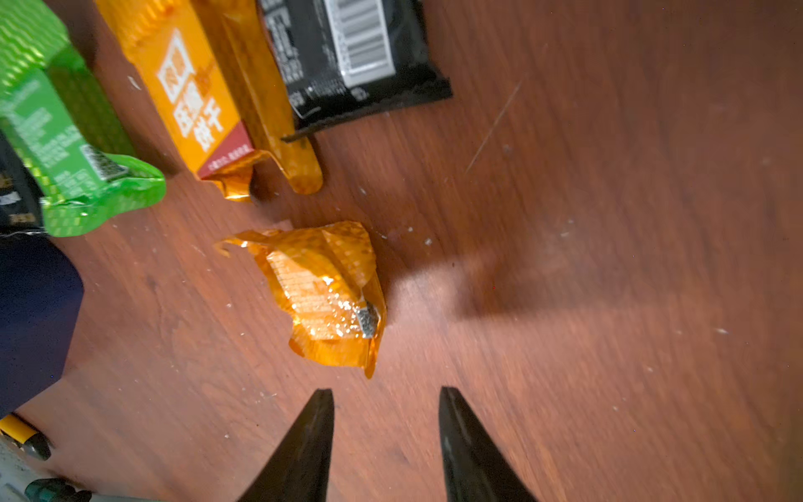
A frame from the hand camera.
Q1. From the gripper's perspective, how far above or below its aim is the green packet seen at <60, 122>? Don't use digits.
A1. Up eighty millimetres

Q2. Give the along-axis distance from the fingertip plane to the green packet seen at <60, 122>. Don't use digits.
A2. Fifty-one millimetres

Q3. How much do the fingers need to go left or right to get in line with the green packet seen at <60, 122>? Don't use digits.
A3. Left one hundred twenty-six millimetres

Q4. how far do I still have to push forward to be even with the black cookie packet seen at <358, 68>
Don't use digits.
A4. Eighteen millimetres

